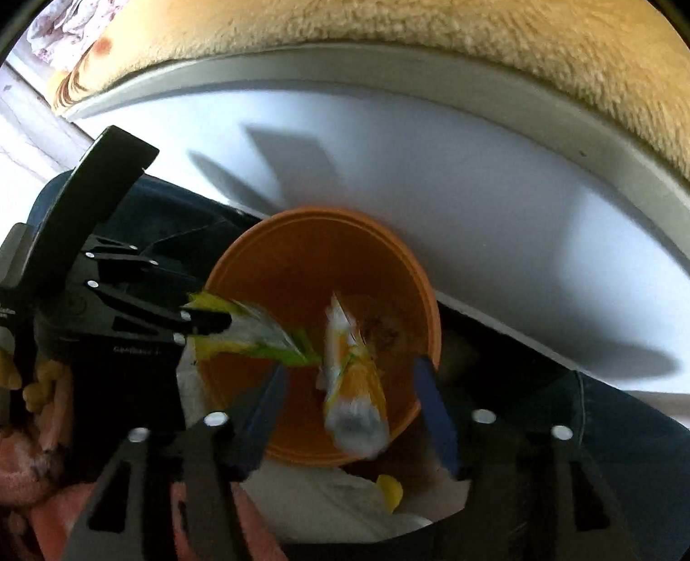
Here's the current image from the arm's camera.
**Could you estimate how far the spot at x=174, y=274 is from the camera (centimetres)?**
approx. 20 centimetres

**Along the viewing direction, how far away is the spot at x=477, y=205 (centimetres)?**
approx. 16 centimetres

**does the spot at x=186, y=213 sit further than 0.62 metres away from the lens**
no

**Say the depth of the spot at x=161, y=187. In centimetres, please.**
approx. 28 centimetres

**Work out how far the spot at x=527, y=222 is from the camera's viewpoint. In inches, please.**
approx. 6 inches

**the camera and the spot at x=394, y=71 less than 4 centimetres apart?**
no

